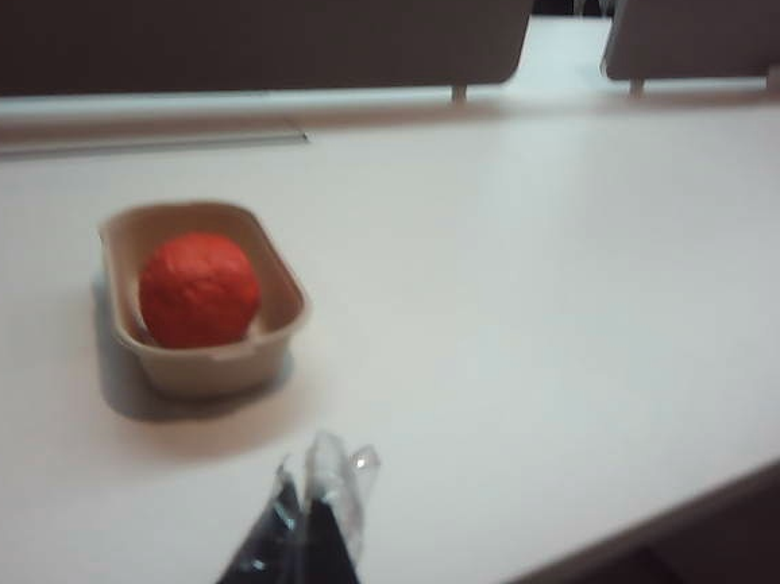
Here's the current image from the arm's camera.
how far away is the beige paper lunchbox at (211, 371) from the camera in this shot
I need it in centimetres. Around 34.3 centimetres
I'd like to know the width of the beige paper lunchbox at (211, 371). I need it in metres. Around 0.113 metres
